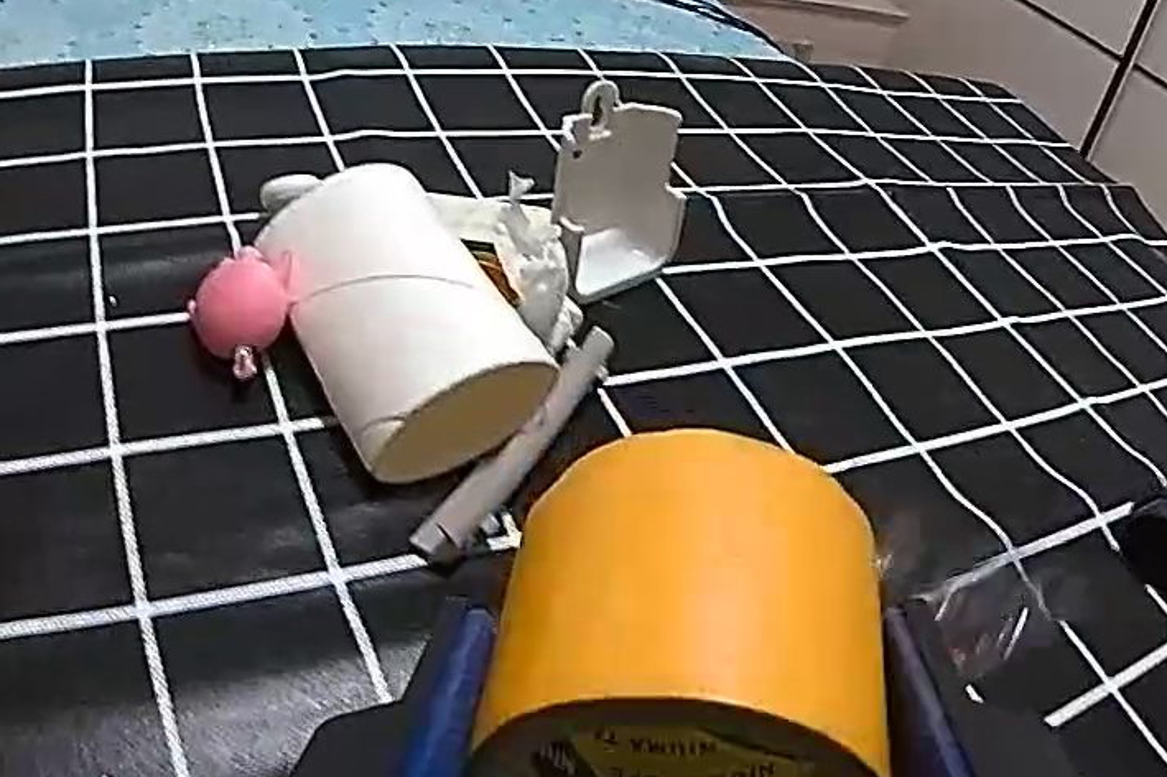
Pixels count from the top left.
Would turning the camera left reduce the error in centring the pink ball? Yes.
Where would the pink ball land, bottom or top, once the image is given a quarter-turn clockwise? Top.
